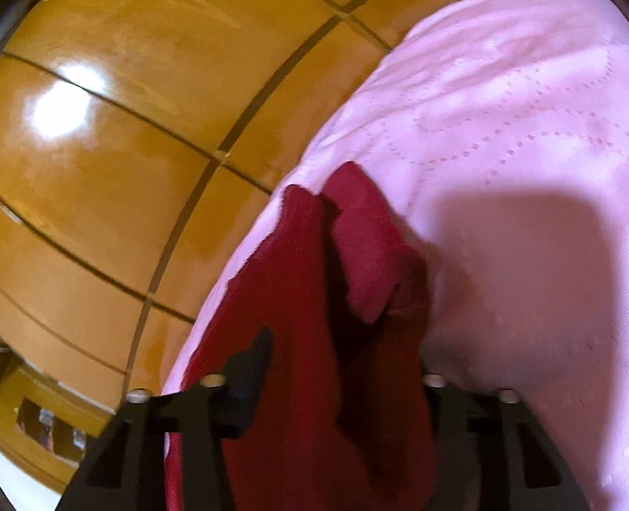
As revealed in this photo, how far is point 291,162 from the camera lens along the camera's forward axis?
18.84 inches

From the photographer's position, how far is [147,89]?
0.336 metres

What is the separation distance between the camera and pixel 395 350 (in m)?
0.094

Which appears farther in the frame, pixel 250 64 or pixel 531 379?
pixel 250 64

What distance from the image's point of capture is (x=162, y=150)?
1.327 ft

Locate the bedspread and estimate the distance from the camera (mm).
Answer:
(512, 134), 97 mm

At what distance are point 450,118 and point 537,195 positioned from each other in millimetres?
100

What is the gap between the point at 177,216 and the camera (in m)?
0.477

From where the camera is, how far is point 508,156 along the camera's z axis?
0.096 meters

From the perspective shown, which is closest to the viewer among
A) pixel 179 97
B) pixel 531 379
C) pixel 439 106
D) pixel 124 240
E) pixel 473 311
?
pixel 531 379

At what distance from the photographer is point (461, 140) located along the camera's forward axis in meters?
0.129

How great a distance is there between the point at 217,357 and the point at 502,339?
162 mm

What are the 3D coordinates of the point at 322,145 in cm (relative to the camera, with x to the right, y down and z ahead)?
(1.0, -15.0, 33.2)

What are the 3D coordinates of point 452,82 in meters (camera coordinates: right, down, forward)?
(0.123, -0.160, 0.172)

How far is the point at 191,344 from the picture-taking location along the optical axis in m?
0.477

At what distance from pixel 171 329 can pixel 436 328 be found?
0.694 meters

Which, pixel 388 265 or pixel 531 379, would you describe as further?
pixel 388 265

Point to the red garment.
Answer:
[315,365]

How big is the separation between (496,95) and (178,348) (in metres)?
0.822
